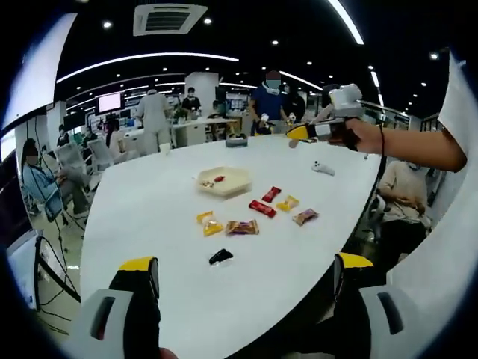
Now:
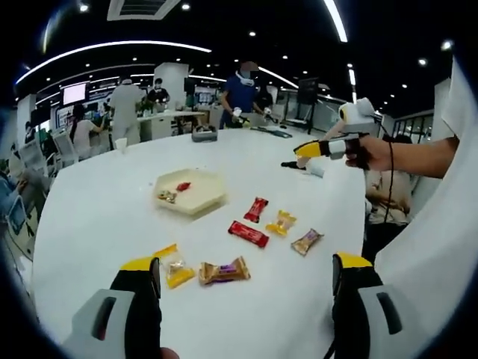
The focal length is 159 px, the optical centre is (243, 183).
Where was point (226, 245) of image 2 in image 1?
[246, 214]
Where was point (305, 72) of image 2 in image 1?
[330, 76]
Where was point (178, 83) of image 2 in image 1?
[210, 91]
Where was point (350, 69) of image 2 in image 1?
[372, 71]
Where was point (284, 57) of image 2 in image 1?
[309, 63]
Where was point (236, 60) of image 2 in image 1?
[263, 68]
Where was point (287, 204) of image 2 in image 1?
[297, 192]
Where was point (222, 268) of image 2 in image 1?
[241, 223]
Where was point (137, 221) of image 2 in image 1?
[185, 199]
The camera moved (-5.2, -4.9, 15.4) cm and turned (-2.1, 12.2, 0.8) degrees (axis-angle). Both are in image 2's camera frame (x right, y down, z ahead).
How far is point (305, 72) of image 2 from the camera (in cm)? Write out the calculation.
Match in image 1: (330, 76)
Lens distortion: too large to triangulate
Estimated depth ~ 416.4 cm
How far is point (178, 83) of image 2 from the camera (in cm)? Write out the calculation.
Match in image 1: (210, 91)
Lens distortion: too large to triangulate
Estimated depth ~ 452.4 cm
